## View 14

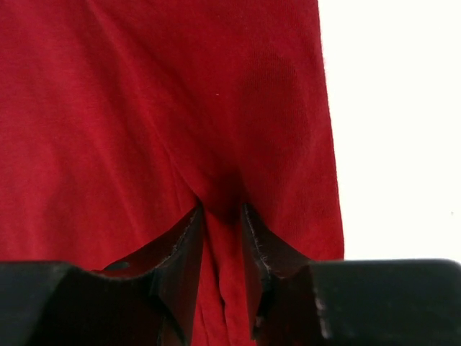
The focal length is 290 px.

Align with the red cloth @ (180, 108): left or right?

left

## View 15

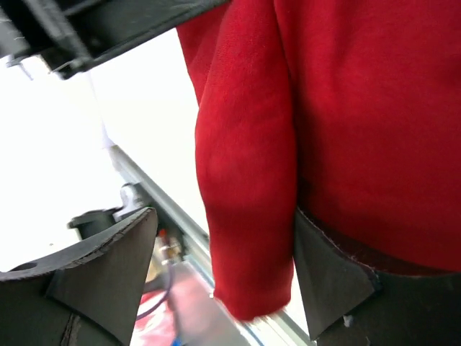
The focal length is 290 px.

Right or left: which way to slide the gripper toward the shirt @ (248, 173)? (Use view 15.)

right

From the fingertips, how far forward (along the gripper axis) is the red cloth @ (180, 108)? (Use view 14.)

24 millimeters

